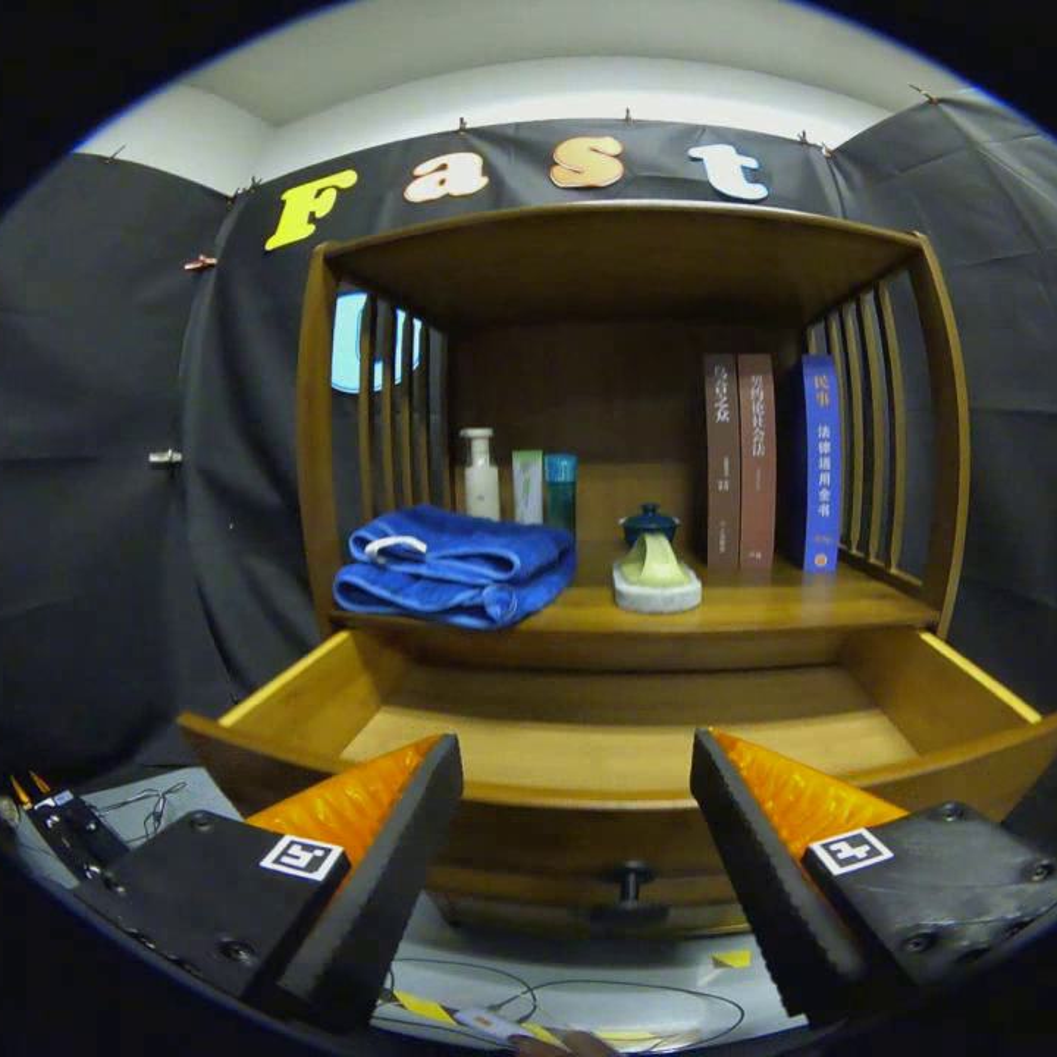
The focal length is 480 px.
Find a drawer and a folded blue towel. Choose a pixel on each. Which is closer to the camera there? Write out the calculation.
Drawer: at (956, 698), depth ≈ 25.3 cm
Folded blue towel: at (452, 565), depth ≈ 37.5 cm
Depths: 25.3 < 37.5
Closer: drawer
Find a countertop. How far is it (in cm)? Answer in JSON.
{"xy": [758, 605], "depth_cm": 37.8}
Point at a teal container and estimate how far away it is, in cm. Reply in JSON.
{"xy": [561, 489], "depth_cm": 57.0}
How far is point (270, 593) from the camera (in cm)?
111.4
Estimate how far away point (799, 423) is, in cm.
47.3
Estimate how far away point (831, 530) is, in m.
0.47
